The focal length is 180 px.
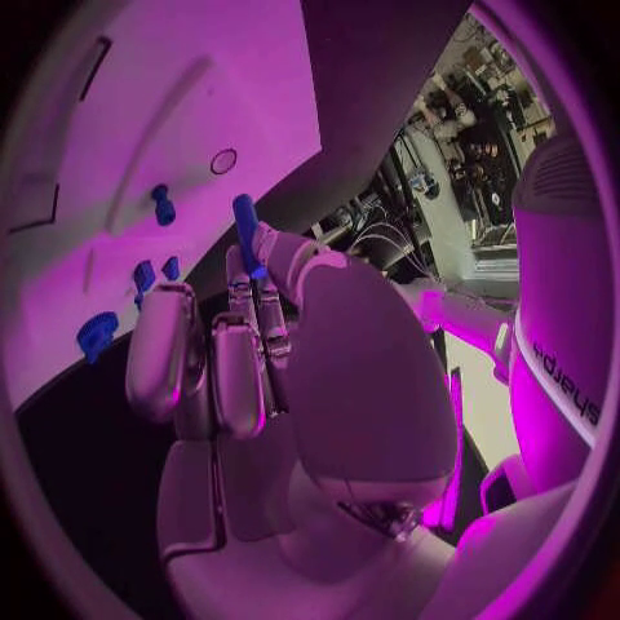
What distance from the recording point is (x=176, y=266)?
166 millimetres

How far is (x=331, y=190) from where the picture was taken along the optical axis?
36.3cm

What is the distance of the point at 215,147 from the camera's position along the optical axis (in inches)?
3.59

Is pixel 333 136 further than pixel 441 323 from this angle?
No

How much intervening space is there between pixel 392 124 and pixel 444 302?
14.37 inches

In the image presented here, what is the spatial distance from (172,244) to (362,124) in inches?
10.18

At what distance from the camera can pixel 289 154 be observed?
0.527 feet

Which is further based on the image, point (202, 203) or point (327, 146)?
point (327, 146)

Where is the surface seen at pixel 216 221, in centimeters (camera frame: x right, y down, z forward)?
(-10.5, -8.2, 17.8)

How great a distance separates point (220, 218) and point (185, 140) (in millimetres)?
116

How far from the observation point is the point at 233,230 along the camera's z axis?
237 millimetres

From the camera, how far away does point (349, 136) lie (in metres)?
0.19

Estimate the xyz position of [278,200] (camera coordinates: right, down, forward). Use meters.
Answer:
(-0.044, -0.137, 0.253)

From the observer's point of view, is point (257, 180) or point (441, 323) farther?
point (441, 323)

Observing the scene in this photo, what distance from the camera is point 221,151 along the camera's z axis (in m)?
0.10

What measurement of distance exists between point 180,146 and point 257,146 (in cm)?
7.0

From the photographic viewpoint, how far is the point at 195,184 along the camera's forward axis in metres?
0.11
